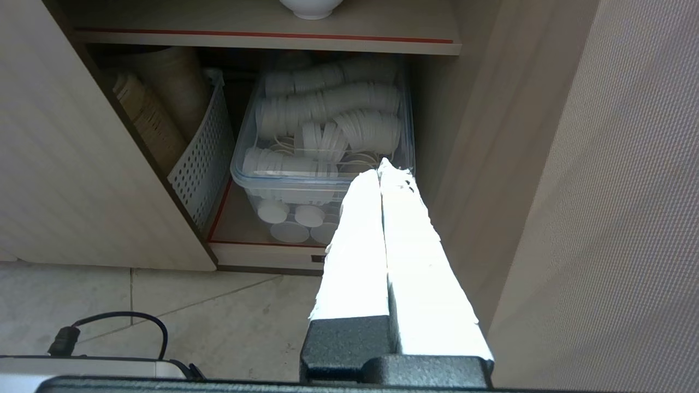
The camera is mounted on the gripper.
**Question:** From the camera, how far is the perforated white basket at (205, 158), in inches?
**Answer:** 27.4 inches

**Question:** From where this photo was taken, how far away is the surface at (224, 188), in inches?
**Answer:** 32.0 inches

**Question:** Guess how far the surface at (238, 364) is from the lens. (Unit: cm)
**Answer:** 66.2 centimeters

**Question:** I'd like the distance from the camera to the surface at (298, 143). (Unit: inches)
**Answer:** 24.5 inches

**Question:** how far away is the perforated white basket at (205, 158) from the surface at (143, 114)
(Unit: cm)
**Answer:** 17.2 centimeters

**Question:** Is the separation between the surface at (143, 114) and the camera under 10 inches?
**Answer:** No

